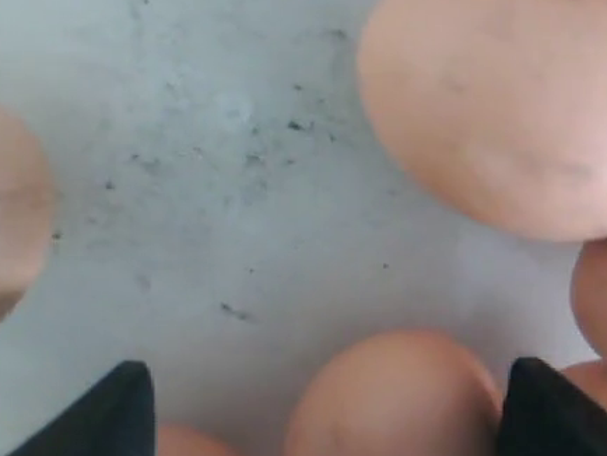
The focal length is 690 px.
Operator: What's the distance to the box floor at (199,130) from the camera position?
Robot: 5.9 inches
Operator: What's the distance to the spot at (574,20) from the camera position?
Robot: 4.0 inches
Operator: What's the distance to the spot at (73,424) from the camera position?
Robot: 3.7 inches
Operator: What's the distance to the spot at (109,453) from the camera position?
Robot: 3.6 inches
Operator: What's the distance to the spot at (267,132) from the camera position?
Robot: 5.9 inches
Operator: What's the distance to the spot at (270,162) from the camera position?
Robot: 6.0 inches
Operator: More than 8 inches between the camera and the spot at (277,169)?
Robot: no
